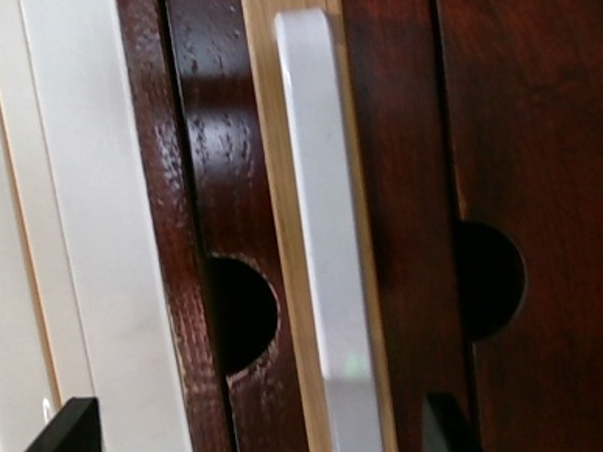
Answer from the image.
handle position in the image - (327,273)
